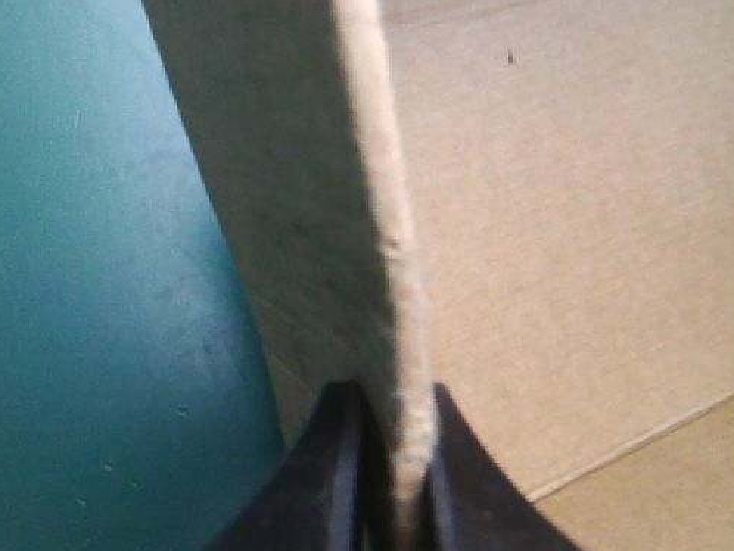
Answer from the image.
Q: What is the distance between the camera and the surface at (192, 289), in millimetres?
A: 277
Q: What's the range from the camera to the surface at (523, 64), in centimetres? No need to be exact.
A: 20
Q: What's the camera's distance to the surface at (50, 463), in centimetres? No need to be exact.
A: 26
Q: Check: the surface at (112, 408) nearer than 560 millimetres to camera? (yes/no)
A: Yes.
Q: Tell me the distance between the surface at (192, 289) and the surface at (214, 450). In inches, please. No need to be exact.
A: 2
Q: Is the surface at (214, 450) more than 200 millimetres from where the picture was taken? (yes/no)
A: Yes.
